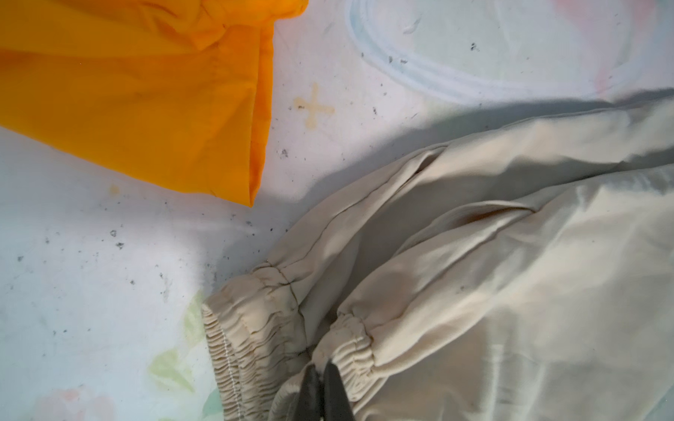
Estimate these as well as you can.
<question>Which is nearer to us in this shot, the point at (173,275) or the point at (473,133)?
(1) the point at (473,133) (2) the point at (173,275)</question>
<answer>2</answer>
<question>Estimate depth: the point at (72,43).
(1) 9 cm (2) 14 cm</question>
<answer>1</answer>
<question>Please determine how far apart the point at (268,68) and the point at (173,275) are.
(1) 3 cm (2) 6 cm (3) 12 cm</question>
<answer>3</answer>
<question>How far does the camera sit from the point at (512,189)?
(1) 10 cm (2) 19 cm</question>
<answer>2</answer>
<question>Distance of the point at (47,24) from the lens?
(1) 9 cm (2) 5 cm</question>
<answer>1</answer>
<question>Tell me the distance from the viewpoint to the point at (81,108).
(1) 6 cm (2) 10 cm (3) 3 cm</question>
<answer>2</answer>
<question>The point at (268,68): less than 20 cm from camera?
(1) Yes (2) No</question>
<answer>1</answer>
